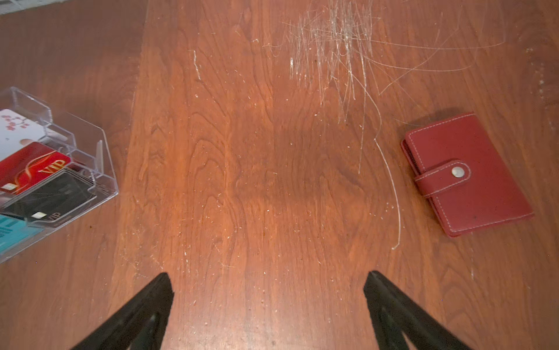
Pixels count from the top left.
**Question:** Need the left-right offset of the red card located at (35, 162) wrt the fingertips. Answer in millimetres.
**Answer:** 244 millimetres left

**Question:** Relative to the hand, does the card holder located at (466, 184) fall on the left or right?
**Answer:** right

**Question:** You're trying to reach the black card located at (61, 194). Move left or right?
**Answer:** left

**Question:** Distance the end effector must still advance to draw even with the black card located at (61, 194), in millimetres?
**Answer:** roughly 134 millimetres

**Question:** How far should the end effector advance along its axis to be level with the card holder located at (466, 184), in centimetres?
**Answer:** roughly 10.0 centimetres

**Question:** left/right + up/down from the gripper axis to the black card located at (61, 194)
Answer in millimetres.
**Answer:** 240 millimetres left and 40 millimetres down

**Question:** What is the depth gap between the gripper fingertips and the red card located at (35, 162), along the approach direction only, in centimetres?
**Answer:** roughly 13.1 centimetres

